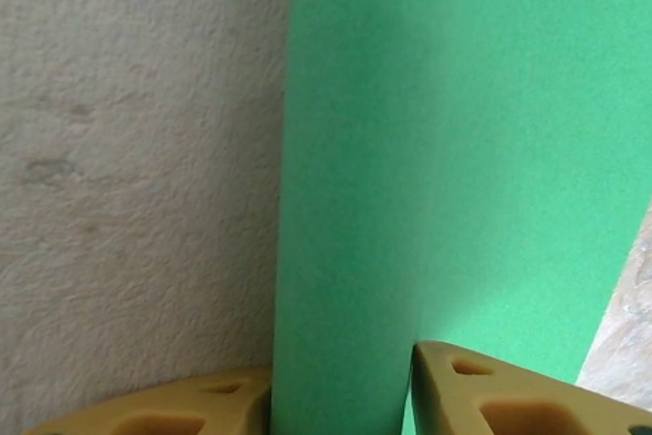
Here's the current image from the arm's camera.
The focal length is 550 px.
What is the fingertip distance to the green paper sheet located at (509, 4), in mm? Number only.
64
